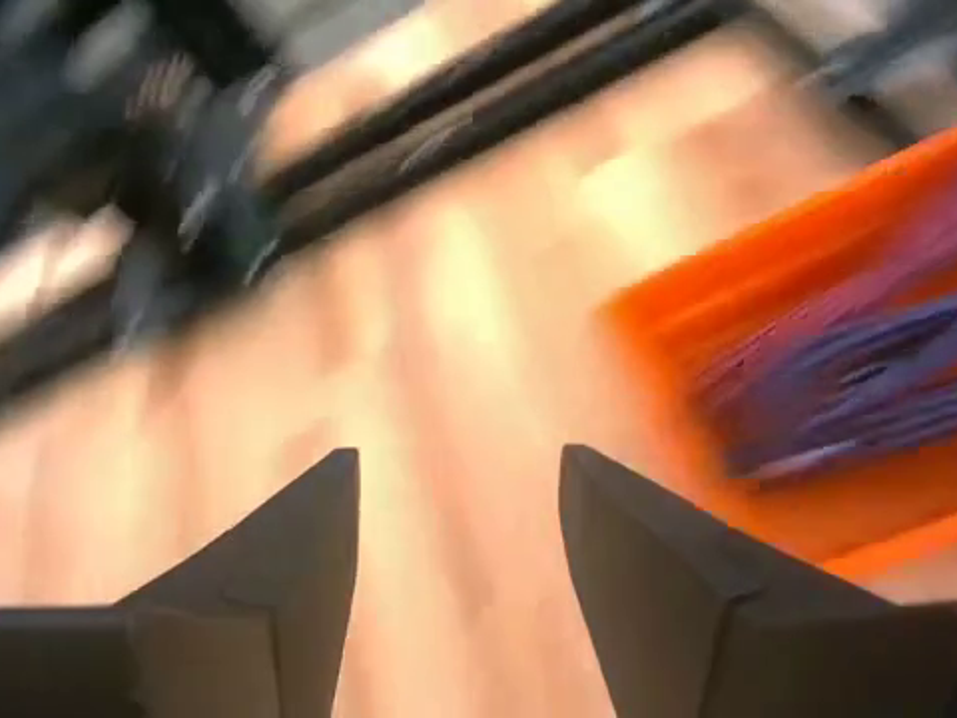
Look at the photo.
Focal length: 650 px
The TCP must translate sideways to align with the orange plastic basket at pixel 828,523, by 0.127 meters to the right.
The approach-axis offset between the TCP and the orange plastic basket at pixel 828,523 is 0.081 meters.
